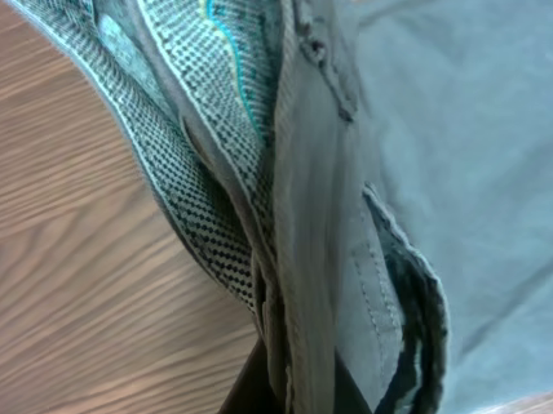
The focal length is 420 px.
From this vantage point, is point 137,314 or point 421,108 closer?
point 421,108

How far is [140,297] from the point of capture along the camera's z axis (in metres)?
0.297

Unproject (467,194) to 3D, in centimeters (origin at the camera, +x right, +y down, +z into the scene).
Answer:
(12.7, -0.9, 27.3)

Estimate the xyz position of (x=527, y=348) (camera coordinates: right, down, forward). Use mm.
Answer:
(171, 97, 275)

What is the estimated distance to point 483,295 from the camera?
0.273m

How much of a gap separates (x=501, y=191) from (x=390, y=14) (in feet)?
0.457

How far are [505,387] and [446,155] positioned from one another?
6.51 inches

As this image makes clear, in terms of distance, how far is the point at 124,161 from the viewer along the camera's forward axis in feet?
0.969

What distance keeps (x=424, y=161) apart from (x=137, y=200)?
0.197m

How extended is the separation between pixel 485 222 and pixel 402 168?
0.218 feet

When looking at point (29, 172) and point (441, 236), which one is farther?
point (29, 172)

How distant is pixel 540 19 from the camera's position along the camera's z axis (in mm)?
268

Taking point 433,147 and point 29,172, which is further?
point 29,172

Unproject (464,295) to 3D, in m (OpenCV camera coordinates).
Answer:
(0.125, 0.059, 0.272)

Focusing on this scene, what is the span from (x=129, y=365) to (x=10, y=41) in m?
0.240

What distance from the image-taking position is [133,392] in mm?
299

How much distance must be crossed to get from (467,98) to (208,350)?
0.247 metres

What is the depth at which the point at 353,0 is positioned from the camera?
280 millimetres

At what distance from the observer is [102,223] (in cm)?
29.7

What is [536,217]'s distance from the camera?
0.269 metres

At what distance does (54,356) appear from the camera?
301mm
